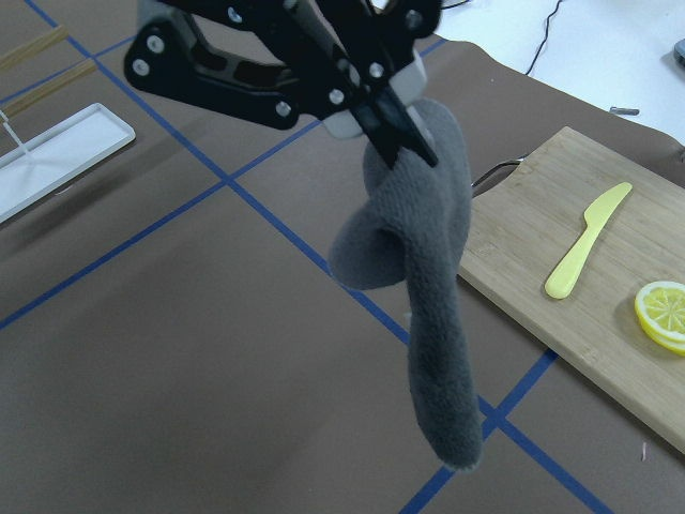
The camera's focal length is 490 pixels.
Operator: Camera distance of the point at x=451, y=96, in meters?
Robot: 0.658 meters
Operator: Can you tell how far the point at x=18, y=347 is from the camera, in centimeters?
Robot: 48.8 centimeters
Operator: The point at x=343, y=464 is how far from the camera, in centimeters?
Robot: 39.6 centimeters
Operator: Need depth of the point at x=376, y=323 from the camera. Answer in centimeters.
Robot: 46.8 centimeters
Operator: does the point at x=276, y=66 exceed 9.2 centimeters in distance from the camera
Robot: Yep
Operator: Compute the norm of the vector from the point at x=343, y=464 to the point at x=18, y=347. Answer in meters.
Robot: 0.342 meters
